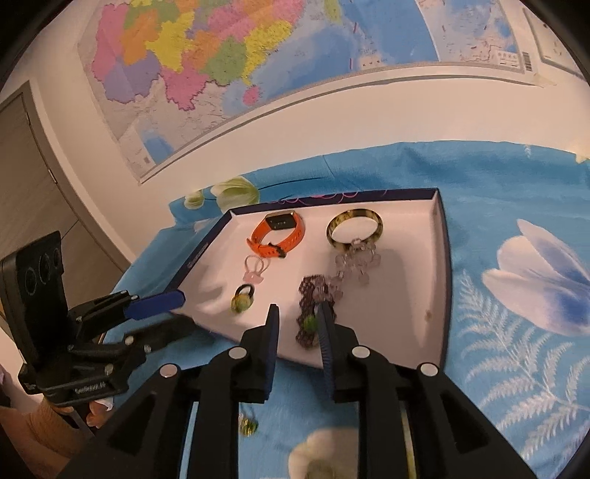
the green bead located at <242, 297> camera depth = 219 mm
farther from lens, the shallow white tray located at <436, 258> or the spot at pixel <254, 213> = the spot at pixel <254, 213>
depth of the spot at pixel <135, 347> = 111 mm
